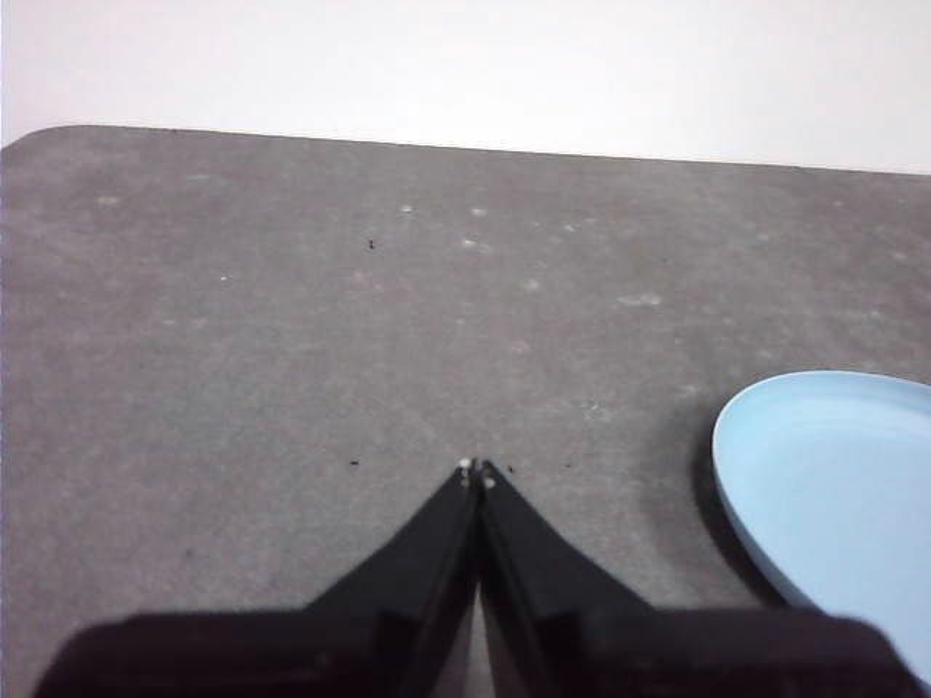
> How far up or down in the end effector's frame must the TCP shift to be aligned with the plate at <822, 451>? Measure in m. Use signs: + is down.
0.094
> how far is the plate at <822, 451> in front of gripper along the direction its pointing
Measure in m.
0.182
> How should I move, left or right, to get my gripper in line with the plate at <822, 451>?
right
